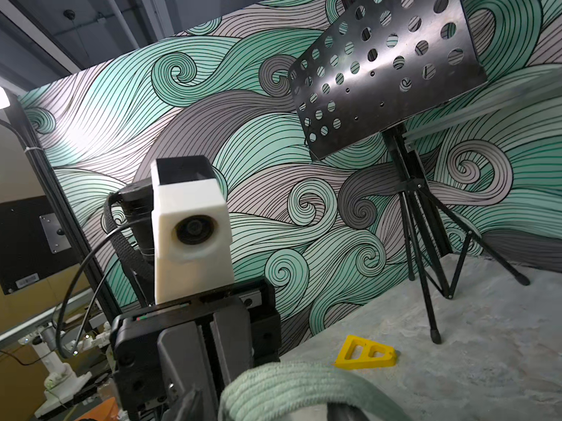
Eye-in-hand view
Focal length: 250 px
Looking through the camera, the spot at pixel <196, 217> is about 13 centimeters away.
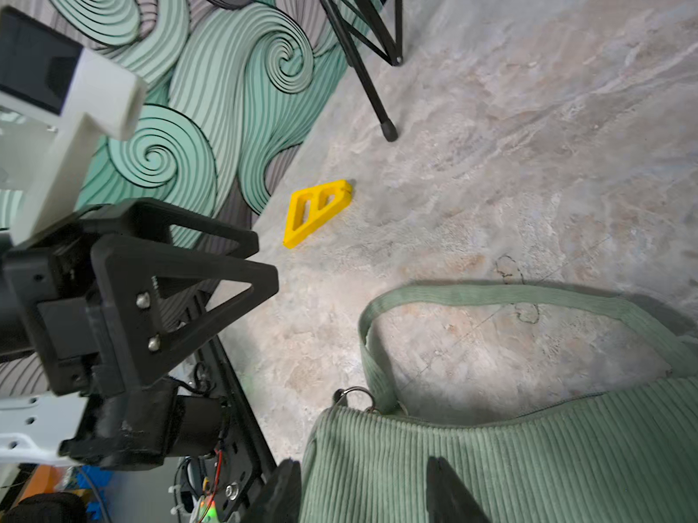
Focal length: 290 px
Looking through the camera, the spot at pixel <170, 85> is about 48 centimeters away.
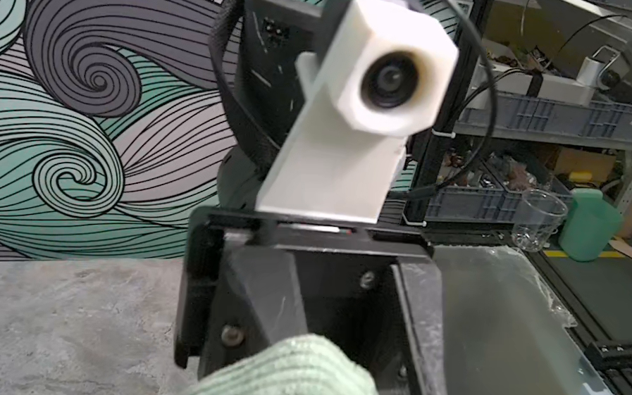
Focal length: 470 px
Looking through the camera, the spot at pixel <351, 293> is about 18 centimeters away.
